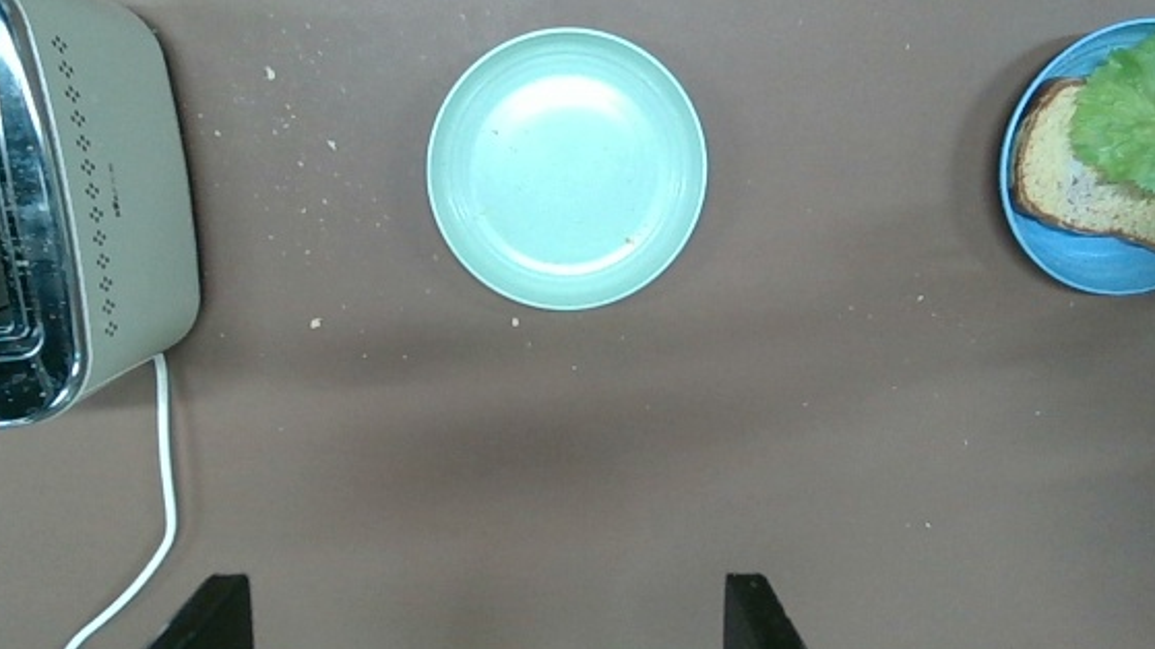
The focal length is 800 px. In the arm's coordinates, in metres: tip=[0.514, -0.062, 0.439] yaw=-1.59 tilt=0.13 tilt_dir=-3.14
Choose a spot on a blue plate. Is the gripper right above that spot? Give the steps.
Blue plate: at (565, 170)
Spot straight below the gripper: (525, 242)
Gap right in the picture ~ 0.030 m
Gap up in the picture ~ 0.052 m
Picture right, in the arm's axes = (cos(yaw), sin(yaw)) = (cos(-1.59), sin(-1.59)) = (-0.019, -1.000)
Picture up, in the arm's axes = (-sin(yaw), cos(yaw)) = (1.000, -0.019)
Move = gap right * picture right + gap up * picture up = 0.030 * (-0.019, -1.000) + 0.052 * (1.000, -0.019) = (0.051, -0.031) m
New position = tip + move = (0.514, -0.062) + (0.051, -0.031) = (0.565, -0.093) m
Distance to move = sqrt(0.051**2 + (-0.031)**2) = 0.060 m
Lined up (within 0.02 m)? 0.060 >= 0.02, so no
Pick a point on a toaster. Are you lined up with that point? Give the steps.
Toaster: at (36, 269)
Spot straight below the gripper: (525, 242)
Gap right in the picture ~ -0.252 m
Gap up in the picture ~ 0.021 m, after correcting for the viewing angle (in raw pixels, the point is below the landing spot)
Picture right, in the arm's axes = (cos(yaw), sin(yaw)) = (cos(-1.59), sin(-1.59)) = (-0.019, -1.000)
Picture up, in the arm's axes = (-sin(yaw), cos(yaw)) = (1.000, -0.019)
Move = gap right * picture right + gap up * picture up = -0.252 * (-0.019, -1.000) + 0.021 * (1.000, -0.019) = (0.026, 0.252) m
New position = tip + move = (0.514, -0.062) + (0.026, 0.252) = (0.540, 0.190) m
Distance to move = sqrt(0.026**2 + 0.252**2) = 0.253 m
Lined up (within 0.02 m)? 0.253 >= 0.02, so no
